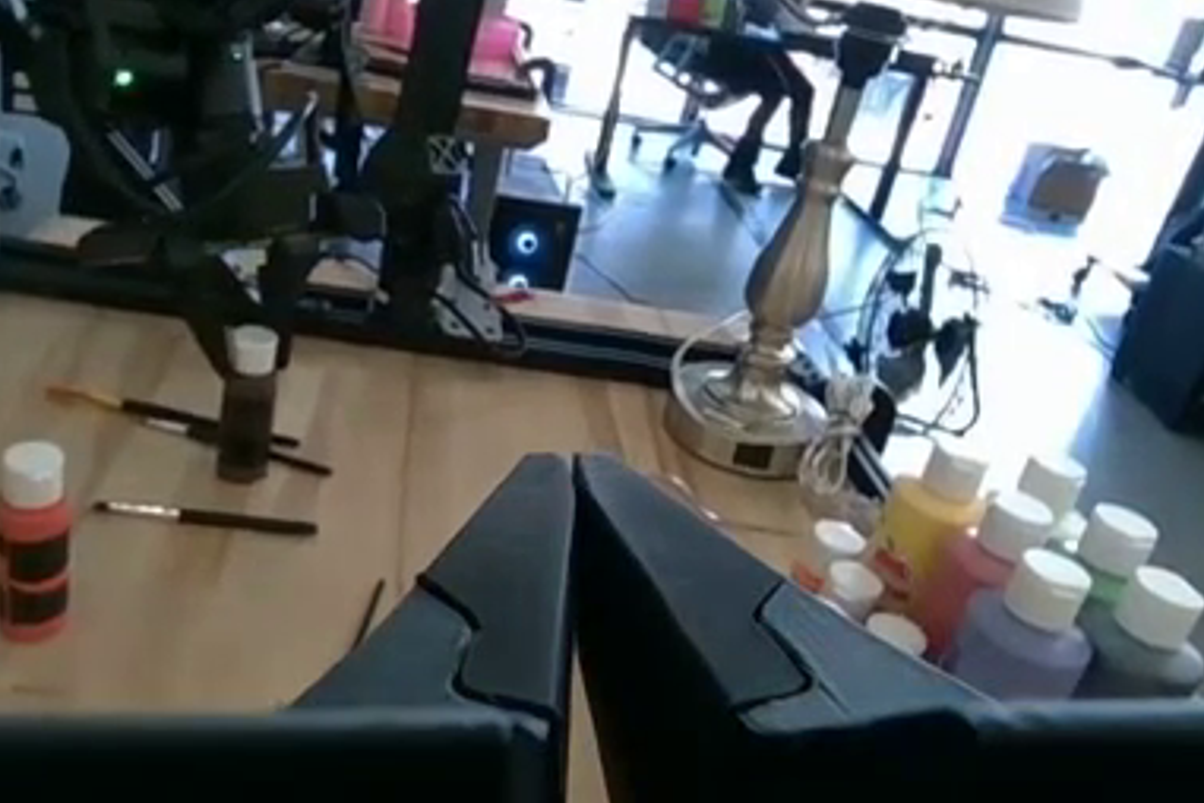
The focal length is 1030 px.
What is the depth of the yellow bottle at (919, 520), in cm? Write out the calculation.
Physical span ≈ 7.7 cm
Opposite edges: (875, 573), (976, 455)
Span in the image = sqrt((976 - 875)^2 + (573 - 455)^2) = 155 px
Distance from the camera = focal length * physical span / span in the image = 1030 * 7.7 / 155 = 51.2 cm
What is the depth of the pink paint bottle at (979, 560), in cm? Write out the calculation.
Physical span ≈ 7.7 cm
Opposite edges: (921, 625), (1034, 501)
Span in the image = sqrt((1034 - 921)^2 + (625 - 501)^2) = 168 px
Distance from the camera = focal length * physical span / span in the image = 1030 * 7.7 / 168 = 47.2 cm
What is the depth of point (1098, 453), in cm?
299.1
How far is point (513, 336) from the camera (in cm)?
89.0
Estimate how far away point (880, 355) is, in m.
2.770
